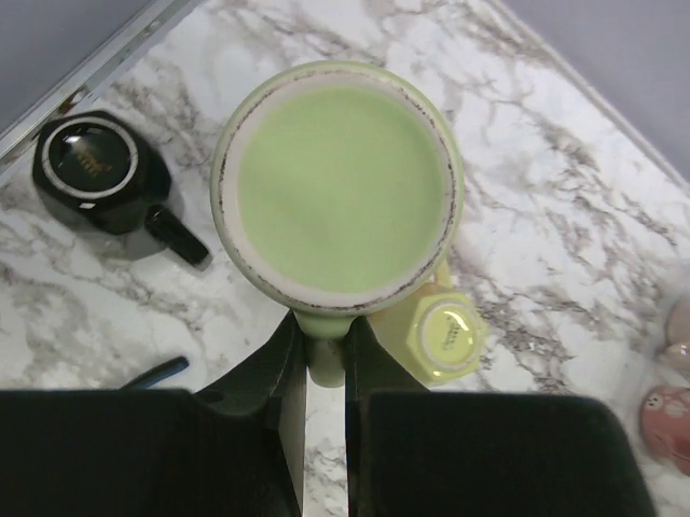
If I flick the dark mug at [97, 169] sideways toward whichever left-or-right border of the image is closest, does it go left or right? Left.
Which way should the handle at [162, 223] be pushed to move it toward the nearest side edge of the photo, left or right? Left.
